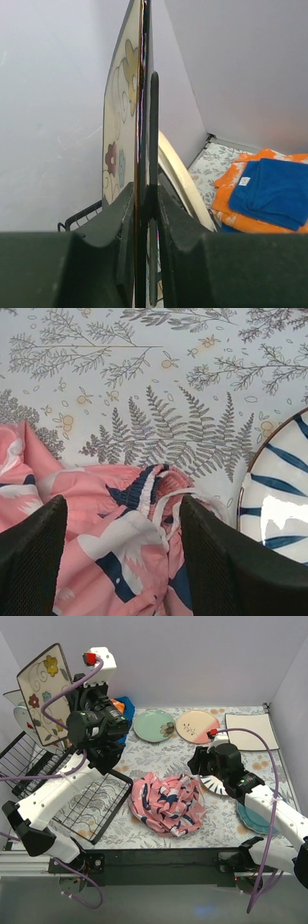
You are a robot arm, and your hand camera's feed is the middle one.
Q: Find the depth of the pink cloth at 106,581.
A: 24.5 centimeters
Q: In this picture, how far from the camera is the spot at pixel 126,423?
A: 33.1 centimeters
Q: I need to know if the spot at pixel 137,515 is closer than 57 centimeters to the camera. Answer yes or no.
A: yes
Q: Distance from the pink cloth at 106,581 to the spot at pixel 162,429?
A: 14.1 centimeters
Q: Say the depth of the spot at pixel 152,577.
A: 26.0 centimeters
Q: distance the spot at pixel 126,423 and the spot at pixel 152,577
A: 14.0 centimeters
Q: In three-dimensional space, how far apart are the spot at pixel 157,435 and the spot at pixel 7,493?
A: 13.6 centimeters
